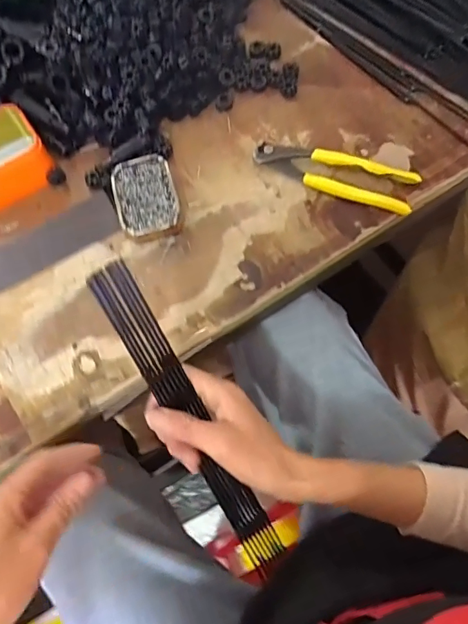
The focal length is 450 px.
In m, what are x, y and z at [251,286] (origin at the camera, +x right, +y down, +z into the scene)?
(0.017, -0.024, 0.428)

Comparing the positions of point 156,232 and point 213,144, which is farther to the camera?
point 213,144

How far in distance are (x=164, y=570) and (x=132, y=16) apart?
0.567 metres

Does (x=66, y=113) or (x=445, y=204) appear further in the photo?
(x=445, y=204)

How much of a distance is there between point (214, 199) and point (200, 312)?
125 mm

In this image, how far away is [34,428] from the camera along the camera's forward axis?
393 millimetres

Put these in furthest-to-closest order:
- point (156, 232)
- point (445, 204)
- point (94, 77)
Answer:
point (445, 204)
point (94, 77)
point (156, 232)

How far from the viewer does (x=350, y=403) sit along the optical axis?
0.445 meters

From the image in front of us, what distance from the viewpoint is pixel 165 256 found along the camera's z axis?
0.451 m

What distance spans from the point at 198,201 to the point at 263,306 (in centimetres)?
13.4

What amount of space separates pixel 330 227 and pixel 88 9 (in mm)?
359

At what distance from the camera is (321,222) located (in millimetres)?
446

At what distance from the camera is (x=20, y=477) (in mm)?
340

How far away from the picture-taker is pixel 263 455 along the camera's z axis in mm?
342

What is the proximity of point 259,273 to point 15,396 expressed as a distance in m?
0.250

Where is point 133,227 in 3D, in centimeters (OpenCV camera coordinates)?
(-9.8, -8.2, 44.0)

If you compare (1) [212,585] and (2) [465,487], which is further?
(1) [212,585]

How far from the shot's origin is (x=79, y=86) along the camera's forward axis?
49.1 centimetres

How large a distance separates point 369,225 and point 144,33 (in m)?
0.314

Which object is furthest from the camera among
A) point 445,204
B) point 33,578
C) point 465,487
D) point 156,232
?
point 445,204

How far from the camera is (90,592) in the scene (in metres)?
0.396

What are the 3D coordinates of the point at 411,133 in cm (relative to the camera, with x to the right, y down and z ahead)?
(18.3, -18.4, 46.4)

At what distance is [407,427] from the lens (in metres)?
0.449
